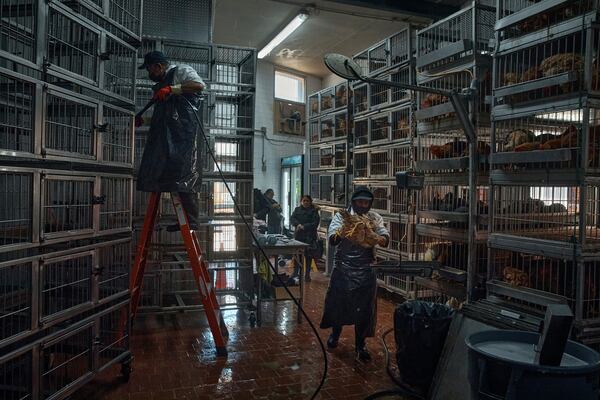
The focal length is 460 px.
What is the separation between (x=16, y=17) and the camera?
2.72 meters

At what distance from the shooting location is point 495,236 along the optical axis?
3629 mm

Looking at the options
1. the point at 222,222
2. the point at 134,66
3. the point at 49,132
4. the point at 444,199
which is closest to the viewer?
the point at 49,132

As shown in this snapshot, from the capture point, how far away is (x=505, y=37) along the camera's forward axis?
12.3 ft

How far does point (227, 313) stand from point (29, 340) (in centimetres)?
337

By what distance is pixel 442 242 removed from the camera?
193 inches

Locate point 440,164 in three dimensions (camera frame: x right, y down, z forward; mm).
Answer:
(1336, -338, 4367)

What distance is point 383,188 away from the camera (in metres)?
6.81

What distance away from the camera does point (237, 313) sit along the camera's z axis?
5.79m

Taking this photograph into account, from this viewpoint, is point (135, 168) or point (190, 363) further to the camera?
point (135, 168)

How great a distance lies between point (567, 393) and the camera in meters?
2.12

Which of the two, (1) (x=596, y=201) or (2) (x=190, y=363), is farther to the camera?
(2) (x=190, y=363)

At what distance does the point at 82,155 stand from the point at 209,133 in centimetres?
258

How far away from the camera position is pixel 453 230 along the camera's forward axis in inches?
177

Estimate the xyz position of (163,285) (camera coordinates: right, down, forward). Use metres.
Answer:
(-1.70, 1.06, 5.71)

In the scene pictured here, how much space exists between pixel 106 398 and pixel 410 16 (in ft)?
25.6

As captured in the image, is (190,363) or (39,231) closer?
(39,231)

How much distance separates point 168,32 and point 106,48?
2752 mm

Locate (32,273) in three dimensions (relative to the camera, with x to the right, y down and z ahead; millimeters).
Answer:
(-1465, 402, 2514)

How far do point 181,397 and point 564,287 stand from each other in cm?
289

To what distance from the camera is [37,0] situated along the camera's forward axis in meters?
2.50

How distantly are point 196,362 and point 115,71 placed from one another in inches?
109

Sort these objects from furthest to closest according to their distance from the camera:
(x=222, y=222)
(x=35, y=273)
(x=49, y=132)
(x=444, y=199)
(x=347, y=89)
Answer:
(x=347, y=89) → (x=222, y=222) → (x=444, y=199) → (x=49, y=132) → (x=35, y=273)
